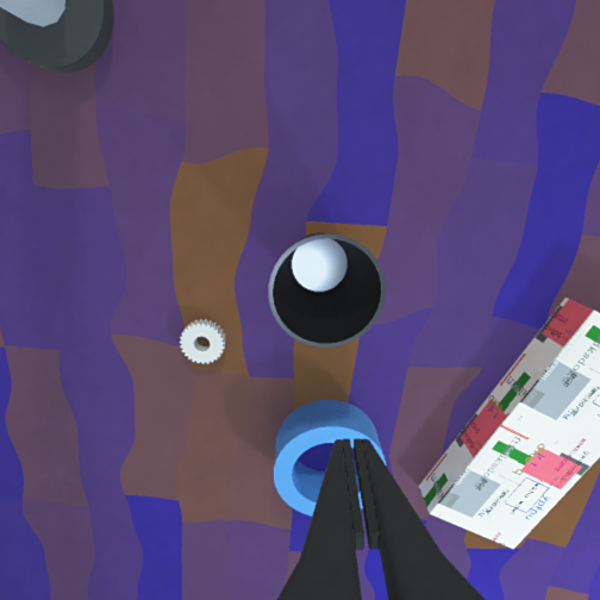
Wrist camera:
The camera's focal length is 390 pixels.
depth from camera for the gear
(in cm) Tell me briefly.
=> Depth: 38.1 centimeters.
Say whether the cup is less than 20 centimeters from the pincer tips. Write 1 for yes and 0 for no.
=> 0
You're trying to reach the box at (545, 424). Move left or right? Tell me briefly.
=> From what I can see, right.
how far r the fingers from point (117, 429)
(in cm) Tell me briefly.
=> My estimate: 38.7 centimeters.
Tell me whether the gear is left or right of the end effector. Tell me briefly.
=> Left, that's it.
